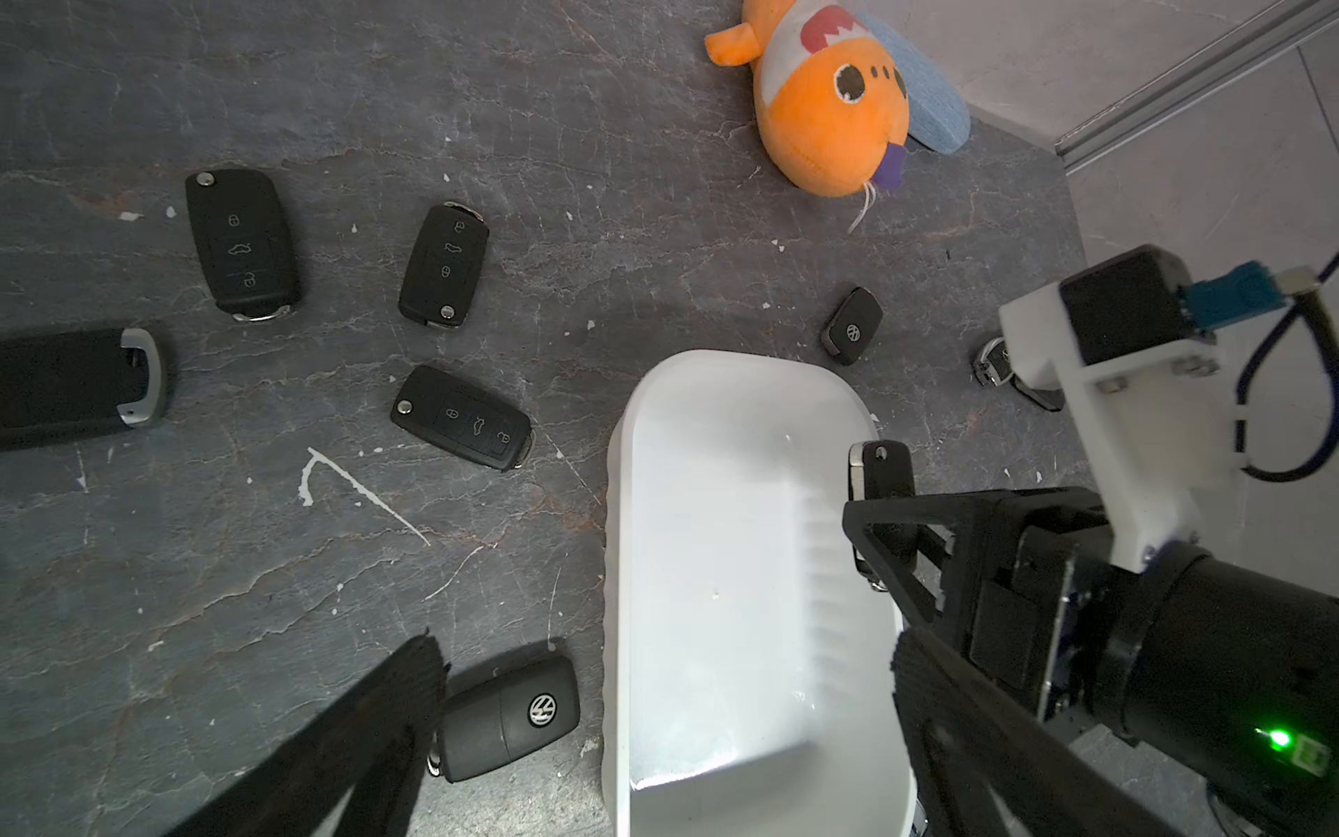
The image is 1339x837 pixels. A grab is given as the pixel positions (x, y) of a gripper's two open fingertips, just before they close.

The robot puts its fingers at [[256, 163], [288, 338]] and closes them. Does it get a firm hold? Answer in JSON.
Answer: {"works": true}

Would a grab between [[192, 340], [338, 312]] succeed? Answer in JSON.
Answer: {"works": false, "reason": "slips"}

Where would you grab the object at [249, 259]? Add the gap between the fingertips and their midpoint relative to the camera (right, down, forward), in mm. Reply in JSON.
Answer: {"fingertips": [[174, 257], [321, 243]], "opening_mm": 57, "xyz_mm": [-201, -68, 226]}

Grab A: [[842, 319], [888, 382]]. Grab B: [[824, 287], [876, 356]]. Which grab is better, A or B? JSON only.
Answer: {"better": "B", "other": "finger_hits_object"}

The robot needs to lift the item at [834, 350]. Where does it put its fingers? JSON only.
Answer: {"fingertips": [[824, 301], [869, 352]]}

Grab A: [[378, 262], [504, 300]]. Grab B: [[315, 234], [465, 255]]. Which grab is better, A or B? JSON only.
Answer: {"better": "A", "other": "finger_hits_object"}

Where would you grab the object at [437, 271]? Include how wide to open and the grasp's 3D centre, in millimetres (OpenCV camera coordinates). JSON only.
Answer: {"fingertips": [[393, 250], [499, 287]], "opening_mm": 55, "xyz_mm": [-122, -68, 261]}

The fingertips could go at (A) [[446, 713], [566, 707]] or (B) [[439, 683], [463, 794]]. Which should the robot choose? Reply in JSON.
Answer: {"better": "B", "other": "finger_hits_object"}

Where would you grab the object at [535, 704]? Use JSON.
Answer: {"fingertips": [[499, 646], [519, 775]]}

